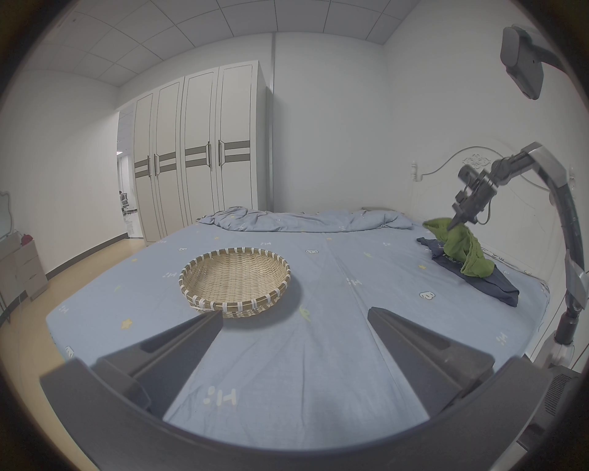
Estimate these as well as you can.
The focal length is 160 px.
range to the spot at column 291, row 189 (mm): 1876
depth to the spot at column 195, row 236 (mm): 843
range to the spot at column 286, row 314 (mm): 337
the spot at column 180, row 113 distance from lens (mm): 1101
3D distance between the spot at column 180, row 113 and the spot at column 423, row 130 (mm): 2335
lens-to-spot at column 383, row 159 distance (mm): 1741
